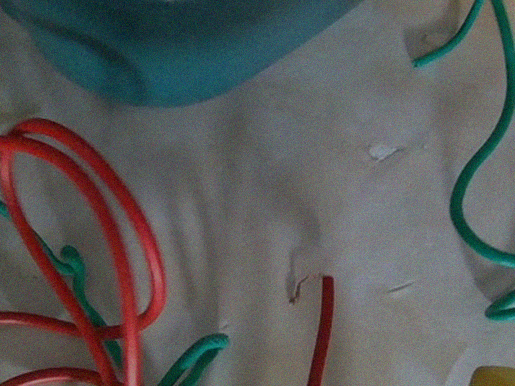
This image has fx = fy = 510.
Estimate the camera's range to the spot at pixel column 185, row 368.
12.8 centimeters
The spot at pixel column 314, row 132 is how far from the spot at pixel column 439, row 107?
4.5 centimeters
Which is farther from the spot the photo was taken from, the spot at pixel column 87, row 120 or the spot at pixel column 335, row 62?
The spot at pixel column 335, row 62
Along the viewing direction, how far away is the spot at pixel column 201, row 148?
15.1 centimeters
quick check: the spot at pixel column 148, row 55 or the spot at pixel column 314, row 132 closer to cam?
The spot at pixel column 148, row 55
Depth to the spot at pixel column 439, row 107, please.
17.2 centimeters
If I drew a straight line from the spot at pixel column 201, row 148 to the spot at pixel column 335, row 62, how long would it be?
5.5 centimeters
